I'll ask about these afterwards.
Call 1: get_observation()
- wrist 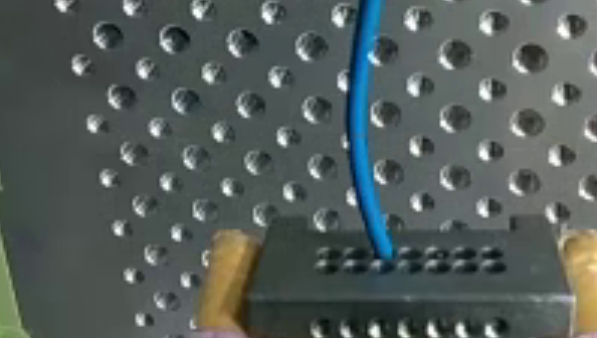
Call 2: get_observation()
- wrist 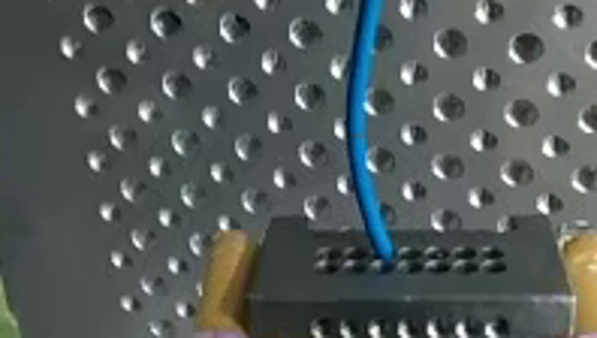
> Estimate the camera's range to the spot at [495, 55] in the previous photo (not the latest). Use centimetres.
23.6 cm
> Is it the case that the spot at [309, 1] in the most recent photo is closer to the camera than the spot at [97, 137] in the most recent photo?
yep
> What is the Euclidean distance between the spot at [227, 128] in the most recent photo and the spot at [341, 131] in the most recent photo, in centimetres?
3.4 cm
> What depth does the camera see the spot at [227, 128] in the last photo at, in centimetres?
27.2 cm
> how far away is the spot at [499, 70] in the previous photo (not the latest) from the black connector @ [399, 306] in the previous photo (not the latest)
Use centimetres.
13.5 cm
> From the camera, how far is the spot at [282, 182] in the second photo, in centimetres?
28.0 cm
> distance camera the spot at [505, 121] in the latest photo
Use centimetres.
24.5 cm
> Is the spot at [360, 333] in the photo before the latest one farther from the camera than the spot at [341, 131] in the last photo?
nope
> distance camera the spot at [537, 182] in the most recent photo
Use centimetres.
25.4 cm
